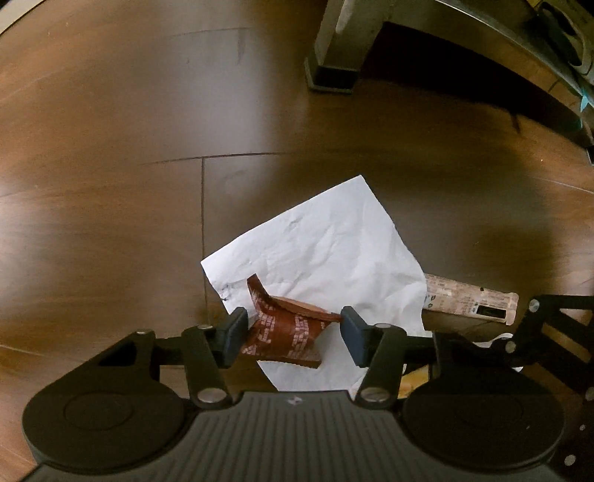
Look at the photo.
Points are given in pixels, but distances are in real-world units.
Kindly provide the distance between the spot at pixel x=319, y=436 and the spot at pixel x=306, y=111. Roughly is fine. Approximately 8 inches.
From the camera, how far is the spot at pixel x=319, y=436? Roughly is fine. 2 inches from the camera.
Can you estimate how far the spot at pixel x=458, y=255 is from the spot at pixel x=252, y=161? Roughly is fine. Estimated: 7 inches.
If I'm looking through this camera, how far away is the spot at pixel x=243, y=242? Roughly is fine. About 7 inches.
Give the depth of the spot at pixel x=70, y=251 relative to the camera. Roughly is fine. It's 6 inches away.
